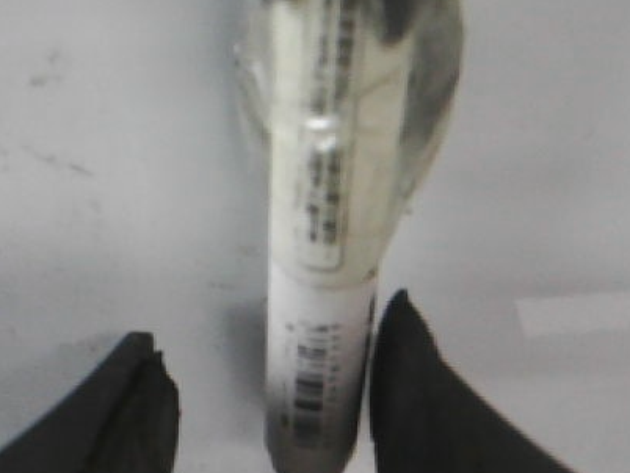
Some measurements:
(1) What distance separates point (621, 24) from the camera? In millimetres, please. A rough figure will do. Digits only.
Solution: 108
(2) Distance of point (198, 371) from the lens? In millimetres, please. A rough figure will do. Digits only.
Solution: 137
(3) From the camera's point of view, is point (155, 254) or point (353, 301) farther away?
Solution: point (155, 254)
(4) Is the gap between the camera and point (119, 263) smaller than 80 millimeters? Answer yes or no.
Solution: No.
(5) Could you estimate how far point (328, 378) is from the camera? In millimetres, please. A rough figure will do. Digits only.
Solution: 110
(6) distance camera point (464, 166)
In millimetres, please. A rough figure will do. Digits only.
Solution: 118
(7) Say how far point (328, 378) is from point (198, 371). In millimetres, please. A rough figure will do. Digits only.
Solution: 36
